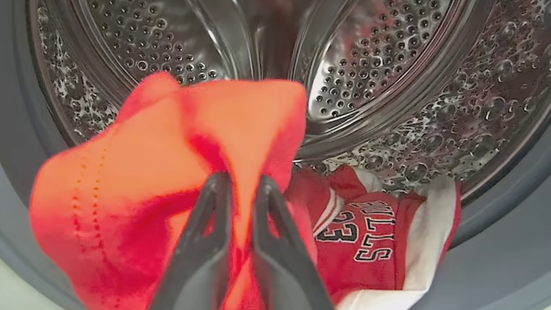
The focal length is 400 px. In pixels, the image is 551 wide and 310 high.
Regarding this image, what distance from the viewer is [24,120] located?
0.148 m

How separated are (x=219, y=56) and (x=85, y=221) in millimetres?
387

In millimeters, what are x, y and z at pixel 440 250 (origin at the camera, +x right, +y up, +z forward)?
(99, -58, 253)

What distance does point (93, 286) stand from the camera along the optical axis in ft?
0.337

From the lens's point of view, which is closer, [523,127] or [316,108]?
[523,127]

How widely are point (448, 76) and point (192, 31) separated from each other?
295 millimetres

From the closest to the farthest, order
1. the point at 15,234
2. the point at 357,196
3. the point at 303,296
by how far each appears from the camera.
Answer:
the point at 303,296, the point at 15,234, the point at 357,196

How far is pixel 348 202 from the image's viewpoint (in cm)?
31.5

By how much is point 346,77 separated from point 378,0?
0.096 meters

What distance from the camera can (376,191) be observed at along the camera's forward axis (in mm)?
312

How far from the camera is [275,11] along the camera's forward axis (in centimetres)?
42.2

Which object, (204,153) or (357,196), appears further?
(357,196)

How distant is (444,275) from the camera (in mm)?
248

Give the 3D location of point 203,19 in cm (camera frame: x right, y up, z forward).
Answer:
(-8.0, 15.0, 42.9)

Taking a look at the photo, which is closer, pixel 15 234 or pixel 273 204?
pixel 273 204

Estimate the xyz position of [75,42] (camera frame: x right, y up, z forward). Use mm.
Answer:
(-207, 116, 390)

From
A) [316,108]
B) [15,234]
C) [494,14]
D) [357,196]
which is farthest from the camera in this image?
[316,108]

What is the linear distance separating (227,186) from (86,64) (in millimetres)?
377

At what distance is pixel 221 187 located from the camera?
0.293 feet

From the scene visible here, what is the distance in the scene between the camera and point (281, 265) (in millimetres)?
72

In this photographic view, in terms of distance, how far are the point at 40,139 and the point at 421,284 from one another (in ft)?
0.704

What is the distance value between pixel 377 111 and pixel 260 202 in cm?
44.8

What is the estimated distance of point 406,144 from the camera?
455 mm
